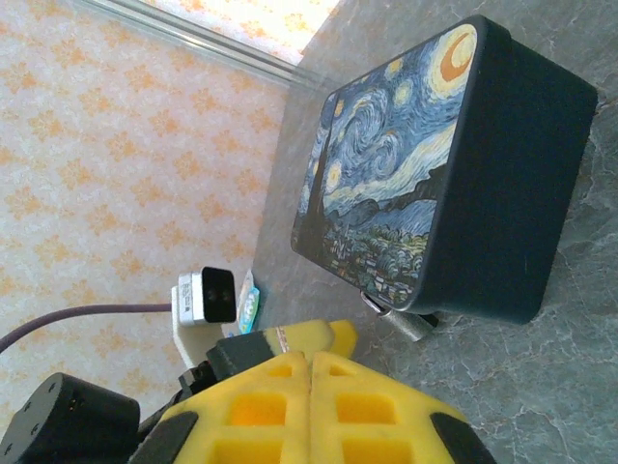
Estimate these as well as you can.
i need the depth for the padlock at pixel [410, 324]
24.0 centimetres or so.

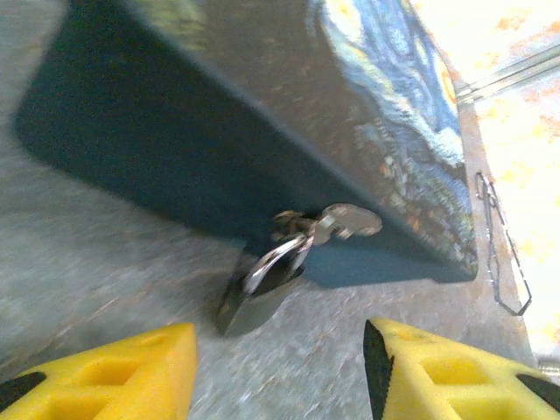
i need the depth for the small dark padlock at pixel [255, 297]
11.9 centimetres or so.

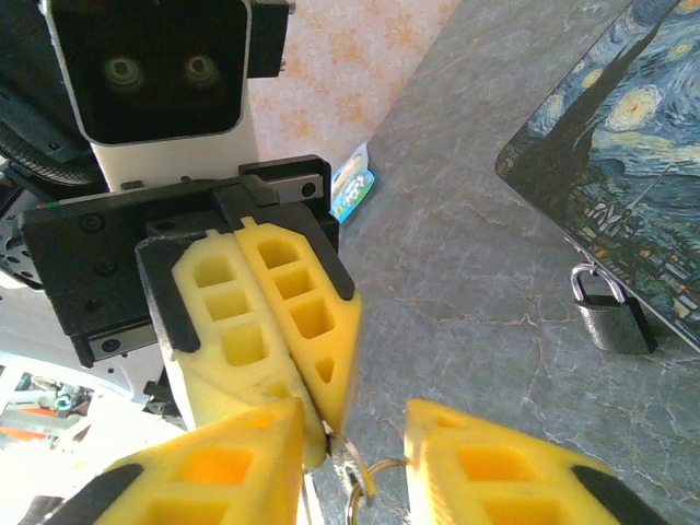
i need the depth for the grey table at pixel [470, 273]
34.4 centimetres or so.

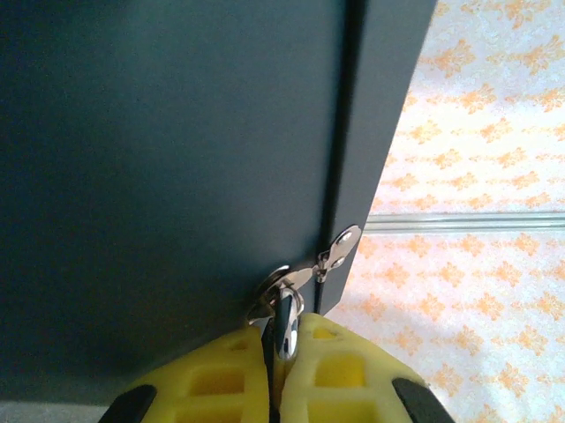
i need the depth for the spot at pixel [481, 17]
43.6 centimetres or so.

